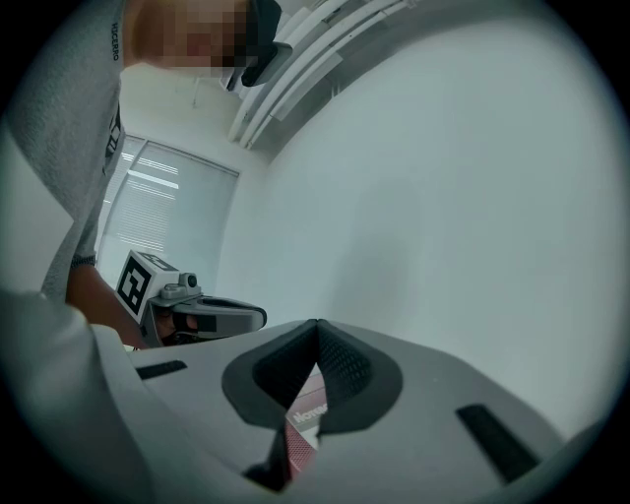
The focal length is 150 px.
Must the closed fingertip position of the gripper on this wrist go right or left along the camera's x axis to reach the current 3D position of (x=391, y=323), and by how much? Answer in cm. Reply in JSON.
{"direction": "right", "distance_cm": 20.1}

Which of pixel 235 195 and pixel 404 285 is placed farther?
pixel 235 195

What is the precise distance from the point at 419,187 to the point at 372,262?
25.1 cm

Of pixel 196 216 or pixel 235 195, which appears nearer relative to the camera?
pixel 196 216

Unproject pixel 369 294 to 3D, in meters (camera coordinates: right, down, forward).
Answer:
(0.154, 0.131, 0.398)

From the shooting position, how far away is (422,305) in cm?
29.0

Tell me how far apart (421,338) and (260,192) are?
1.669 m

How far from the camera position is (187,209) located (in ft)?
3.447

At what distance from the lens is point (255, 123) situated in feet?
3.548

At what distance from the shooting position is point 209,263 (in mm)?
1170

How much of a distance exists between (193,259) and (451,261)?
159.8 cm

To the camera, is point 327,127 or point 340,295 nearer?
point 340,295

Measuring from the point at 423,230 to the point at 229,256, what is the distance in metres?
1.430

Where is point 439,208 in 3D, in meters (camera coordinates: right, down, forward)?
(0.307, -0.100, 0.299)

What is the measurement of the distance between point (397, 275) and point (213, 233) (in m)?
1.440

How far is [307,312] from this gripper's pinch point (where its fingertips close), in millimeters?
500

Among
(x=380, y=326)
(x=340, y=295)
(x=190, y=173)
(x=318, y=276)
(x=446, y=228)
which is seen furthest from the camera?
(x=190, y=173)

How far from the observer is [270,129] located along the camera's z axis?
153.7 centimetres

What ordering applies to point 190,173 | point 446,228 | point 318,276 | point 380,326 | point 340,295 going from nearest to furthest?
point 446,228
point 380,326
point 340,295
point 318,276
point 190,173

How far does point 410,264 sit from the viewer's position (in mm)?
332

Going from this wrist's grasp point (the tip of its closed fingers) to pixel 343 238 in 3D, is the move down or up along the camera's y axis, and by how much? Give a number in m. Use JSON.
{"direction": "up", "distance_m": 0.088}

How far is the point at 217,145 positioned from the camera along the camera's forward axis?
1.162 metres

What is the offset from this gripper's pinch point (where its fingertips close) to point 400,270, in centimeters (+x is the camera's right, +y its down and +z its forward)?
(22.4, 0.2, 24.3)

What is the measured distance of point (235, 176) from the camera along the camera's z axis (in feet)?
4.351

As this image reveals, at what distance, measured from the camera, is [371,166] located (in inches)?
18.75

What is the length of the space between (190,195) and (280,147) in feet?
3.652

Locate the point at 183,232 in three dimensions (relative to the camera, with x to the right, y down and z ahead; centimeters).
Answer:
(-114.0, -13.7, 103.3)
